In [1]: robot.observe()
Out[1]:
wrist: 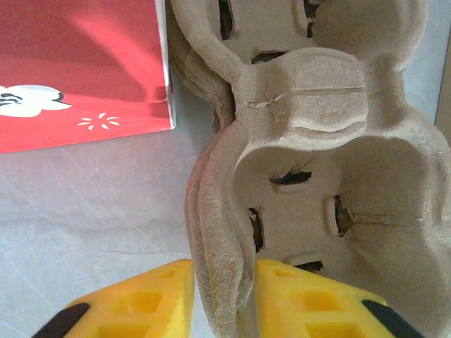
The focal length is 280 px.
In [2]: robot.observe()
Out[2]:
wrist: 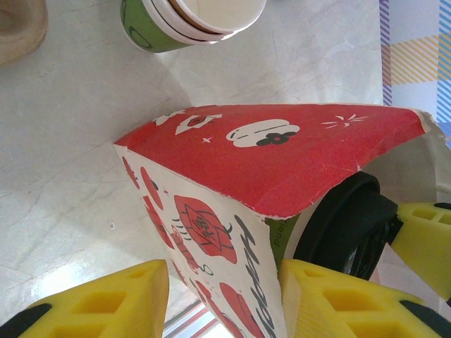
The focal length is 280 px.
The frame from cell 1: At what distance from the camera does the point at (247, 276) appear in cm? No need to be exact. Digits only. 10
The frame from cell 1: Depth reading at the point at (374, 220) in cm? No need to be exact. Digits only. 12
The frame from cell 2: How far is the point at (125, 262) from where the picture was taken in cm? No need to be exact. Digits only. 33
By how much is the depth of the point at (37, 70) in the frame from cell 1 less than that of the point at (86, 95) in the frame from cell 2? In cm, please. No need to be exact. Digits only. 20
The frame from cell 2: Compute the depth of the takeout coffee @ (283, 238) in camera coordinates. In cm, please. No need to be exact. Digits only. 14
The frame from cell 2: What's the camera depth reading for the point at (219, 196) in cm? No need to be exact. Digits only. 11
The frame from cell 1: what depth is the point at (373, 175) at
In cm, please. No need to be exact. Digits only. 12
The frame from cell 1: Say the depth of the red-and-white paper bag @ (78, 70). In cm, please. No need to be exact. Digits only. 8
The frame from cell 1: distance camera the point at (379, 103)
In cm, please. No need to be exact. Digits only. 11
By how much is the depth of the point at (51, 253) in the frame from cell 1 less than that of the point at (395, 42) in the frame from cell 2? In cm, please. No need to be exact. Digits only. 44
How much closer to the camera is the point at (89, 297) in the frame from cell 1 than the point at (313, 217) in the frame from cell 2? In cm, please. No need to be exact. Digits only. 8
